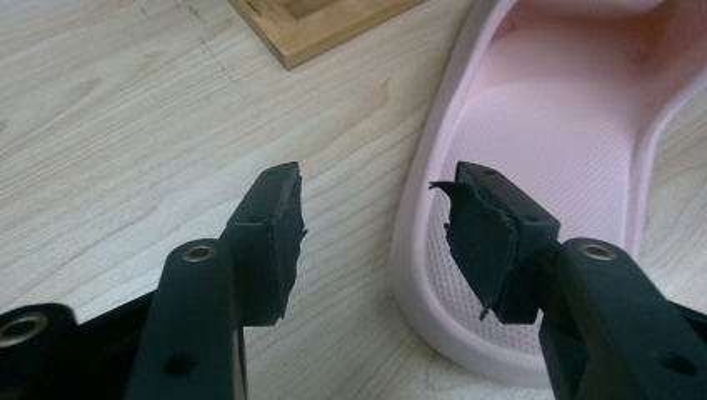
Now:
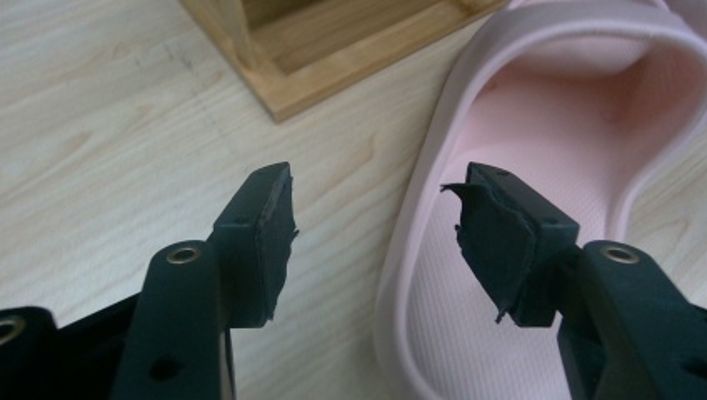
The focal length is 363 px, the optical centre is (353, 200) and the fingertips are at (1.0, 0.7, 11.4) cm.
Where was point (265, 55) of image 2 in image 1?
[275, 1]
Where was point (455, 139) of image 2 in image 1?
[469, 85]
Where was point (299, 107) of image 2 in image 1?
[311, 52]
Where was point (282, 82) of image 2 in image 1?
[293, 27]
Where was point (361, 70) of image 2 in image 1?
[374, 15]
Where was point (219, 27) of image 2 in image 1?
out of view
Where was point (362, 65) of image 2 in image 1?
[376, 10]
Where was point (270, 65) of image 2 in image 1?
[280, 10]
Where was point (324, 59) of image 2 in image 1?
[336, 3]
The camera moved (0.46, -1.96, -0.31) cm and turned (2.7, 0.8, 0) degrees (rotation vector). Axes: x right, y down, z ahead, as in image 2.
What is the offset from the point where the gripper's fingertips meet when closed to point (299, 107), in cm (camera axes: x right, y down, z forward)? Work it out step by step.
Match in image 1: (311, 52)
Lens distortion: small
Corrected for the turn = (311, 52) rotated by (-2.7, -0.8, 0) degrees = (307, 71)
Parallax in y = 71 − 107 = -36 px
Pixels from centre = 71 − 200 = -129 px
Depth = (focal length × move down − pixels from centre × move ahead) ÷ parallax = (363 × (-1.96) − (-129) × (-0.31)) ÷ (-36) = (-711.48 − 39.99) ÷ (-36) = -751.47 ÷ (-36) = 20.9 cm
Right of the camera = (x − centre x) × depth ÷ focal length = (299 − 353) × 20.9 ÷ 363 = -3.1 cm
Down from the camera = (y − centre y) × depth ÷ focal length = (107 − 200) × 20.9 ÷ 363 = -5.4 cm
Offset = (right, down, depth) − fingertips = (-3.1, -5.4, 20.9) − (1.0, 0.7, 11.4) = (-4.1, -6.1, 9.5) cm
Would closing now pinch that exact spot? no
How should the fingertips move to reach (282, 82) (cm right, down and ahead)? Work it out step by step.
Match in image 1: (293, 27)
Lens distortion: small
Corrected for the turn = (293, 27) rotated by (-2.7, -0.8, 0) degrees = (289, 47)
Parallax in y = 47 − 82 = -35 px
Pixels from centre = 47 − 200 = -153 px
Depth = (focal length × move down − pixels from centre × move ahead) ÷ parallax = (363 × (-1.96) − (-153) × (-0.31)) ÷ (-35) = (-711.48 − 47.43) ÷ (-35) = -758.91 ÷ (-35) = 21.7 cm
Right of the camera = (x − centre x) × depth ÷ focal length = (282 − 353) × 21.7 ÷ 363 = -4.2 cm
Down from the camera = (y − centre y) × depth ÷ focal length = (82 − 200) × 21.7 ÷ 363 = -7.1 cm
Offset = (right, down, depth) − fingertips = (-4.2, -7.1, 21.7) − (1.0, 0.7, 11.4) = (-5.2, -7.8, 10.3) cm
Would closing now pinch that exact spot? no
